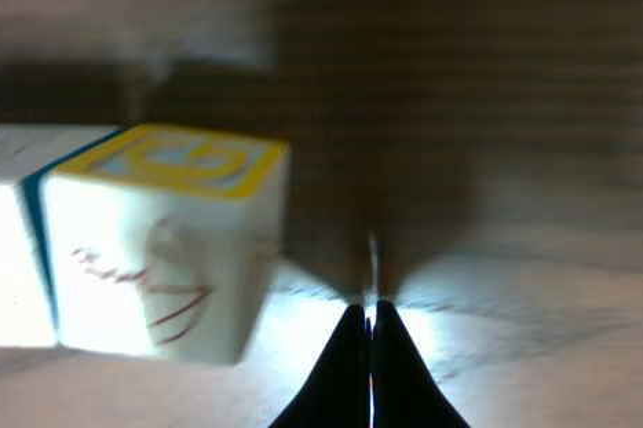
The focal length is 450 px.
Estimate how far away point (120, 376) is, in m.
0.113
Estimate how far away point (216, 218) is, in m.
0.065
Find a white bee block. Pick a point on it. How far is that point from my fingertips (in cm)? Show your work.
Where the fingertips would meet: at (361, 342), depth ≈ 9.5 cm
White bee block: at (165, 201), depth ≈ 6.5 cm
Forward = object depth - fingertip depth = 6.5 - 9.5 = -3.0 cm
Right of the fingertips ≈ -2.8 cm
Down from the fingertips ≈ -3.1 cm
Straight-line distance = √(forward² + right² + down²) = √((-3.0)² + (-2.8)² + (-3.1)²) = 5.1 cm
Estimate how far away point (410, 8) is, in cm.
8.1
